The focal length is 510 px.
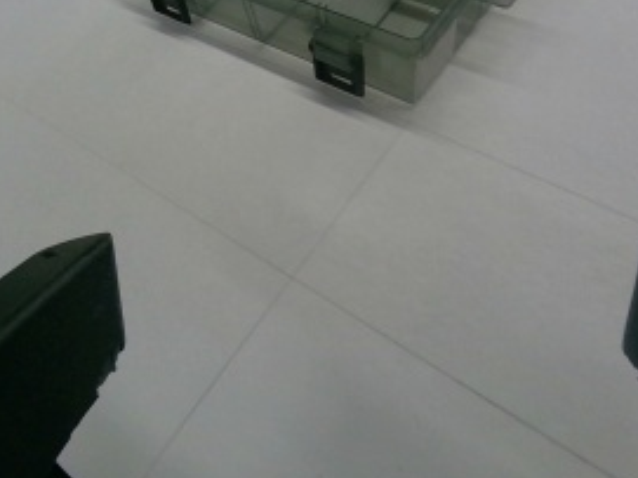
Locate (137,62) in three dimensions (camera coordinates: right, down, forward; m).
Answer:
(-0.103, -0.101, 0.289)

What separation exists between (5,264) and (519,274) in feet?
0.752

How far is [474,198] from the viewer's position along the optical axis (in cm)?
21.7

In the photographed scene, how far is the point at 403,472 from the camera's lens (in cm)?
17.6

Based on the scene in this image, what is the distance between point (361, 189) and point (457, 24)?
0.087 m

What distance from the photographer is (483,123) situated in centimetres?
23.3

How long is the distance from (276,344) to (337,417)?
0.120 feet

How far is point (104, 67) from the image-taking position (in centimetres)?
29.1

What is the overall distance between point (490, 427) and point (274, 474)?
3.05 inches

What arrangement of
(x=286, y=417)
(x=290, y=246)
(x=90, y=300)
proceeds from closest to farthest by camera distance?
(x=90, y=300) < (x=286, y=417) < (x=290, y=246)

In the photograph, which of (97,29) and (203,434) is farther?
(97,29)

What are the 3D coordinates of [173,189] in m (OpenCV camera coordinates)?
(-0.070, -0.024, 0.244)

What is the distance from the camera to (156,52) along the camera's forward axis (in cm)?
28.9

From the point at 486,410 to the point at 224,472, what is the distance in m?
0.096

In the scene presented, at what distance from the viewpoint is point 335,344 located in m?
0.199

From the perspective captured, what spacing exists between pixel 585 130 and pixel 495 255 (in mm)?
74

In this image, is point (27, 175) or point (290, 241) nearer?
point (290, 241)

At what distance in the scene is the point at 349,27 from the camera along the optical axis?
0.216m

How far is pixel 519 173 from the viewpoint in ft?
0.718

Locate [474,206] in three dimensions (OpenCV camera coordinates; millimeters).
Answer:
(66, -14, 215)

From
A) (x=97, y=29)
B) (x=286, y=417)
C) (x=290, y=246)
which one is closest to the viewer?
(x=286, y=417)

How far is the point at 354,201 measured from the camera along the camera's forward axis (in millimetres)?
226

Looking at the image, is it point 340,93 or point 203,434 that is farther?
point 340,93
